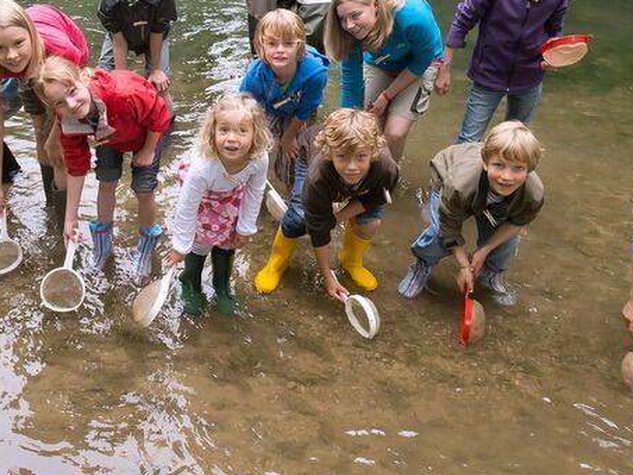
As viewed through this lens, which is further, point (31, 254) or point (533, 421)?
point (31, 254)

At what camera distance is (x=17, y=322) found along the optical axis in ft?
10.7

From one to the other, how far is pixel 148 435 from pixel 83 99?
1.29 meters

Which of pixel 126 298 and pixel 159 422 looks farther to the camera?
pixel 126 298

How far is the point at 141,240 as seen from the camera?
362 centimetres

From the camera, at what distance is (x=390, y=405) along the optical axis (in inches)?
120

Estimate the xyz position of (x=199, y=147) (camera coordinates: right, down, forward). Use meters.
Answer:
(-0.47, -0.36, 2.96)

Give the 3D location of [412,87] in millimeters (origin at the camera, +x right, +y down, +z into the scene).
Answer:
(486, -775, 3943)

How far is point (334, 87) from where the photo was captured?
5861 millimetres

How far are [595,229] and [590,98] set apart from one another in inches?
79.3

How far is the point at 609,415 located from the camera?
3121 mm

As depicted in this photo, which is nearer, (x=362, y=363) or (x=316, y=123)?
(x=362, y=363)

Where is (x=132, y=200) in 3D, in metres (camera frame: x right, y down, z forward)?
(-1.05, -0.21, 4.25)

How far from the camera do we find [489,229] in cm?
350

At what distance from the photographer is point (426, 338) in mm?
3421

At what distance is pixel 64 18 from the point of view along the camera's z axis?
3.79 metres

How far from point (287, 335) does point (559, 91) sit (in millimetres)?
3654

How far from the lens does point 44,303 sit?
3.34 meters

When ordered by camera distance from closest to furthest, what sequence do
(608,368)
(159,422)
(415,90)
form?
(159,422) → (608,368) → (415,90)

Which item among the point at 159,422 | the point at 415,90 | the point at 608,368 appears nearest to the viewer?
the point at 159,422

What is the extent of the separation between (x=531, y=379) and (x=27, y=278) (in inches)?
89.0

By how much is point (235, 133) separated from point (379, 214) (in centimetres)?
92

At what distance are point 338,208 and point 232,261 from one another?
55 centimetres
